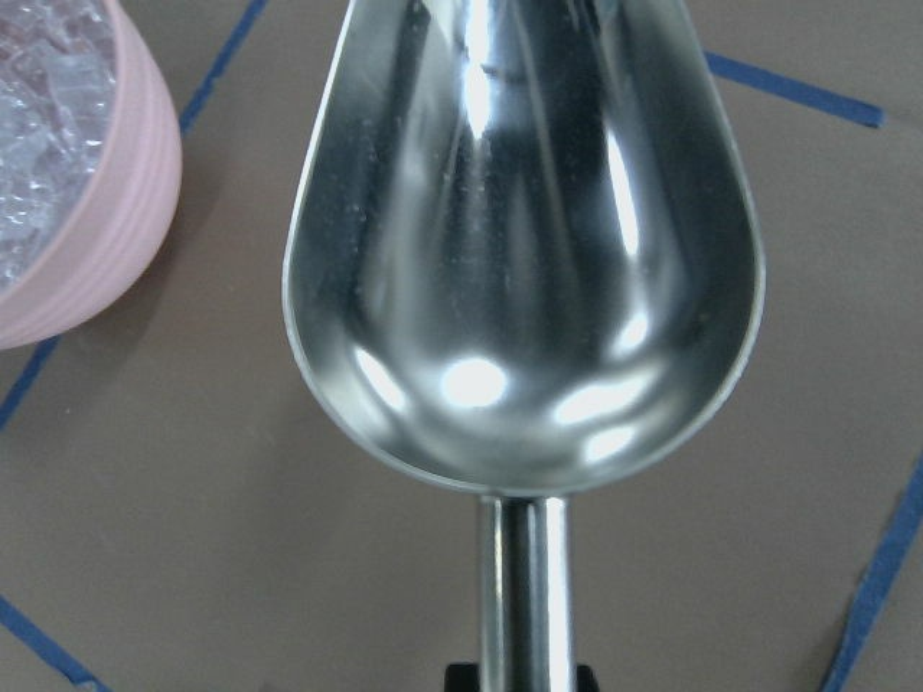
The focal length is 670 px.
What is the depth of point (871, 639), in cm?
26.3
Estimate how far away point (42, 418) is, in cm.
34.9
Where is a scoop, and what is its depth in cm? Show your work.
Pixel: (524, 267)
Edge pixels: (292, 346), (750, 346)
Size in the image = 750 − 292 = 458 px
True size ≈ 7.8 cm
Depth = focal length × true size / size in the image = 670 × 7.8 / 458 = 11.4 cm
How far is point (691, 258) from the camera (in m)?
0.119
